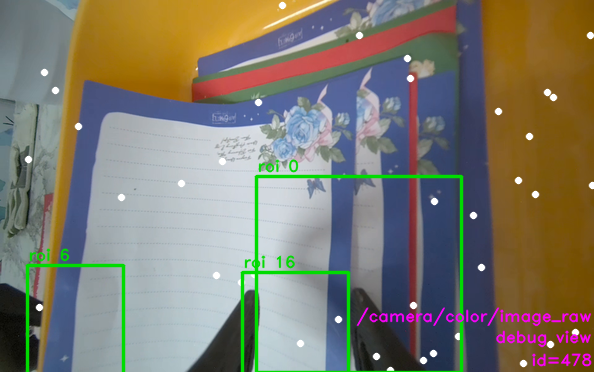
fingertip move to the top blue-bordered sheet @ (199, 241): 6 centimetres left / 1 centimetre up / 3 centimetres forward
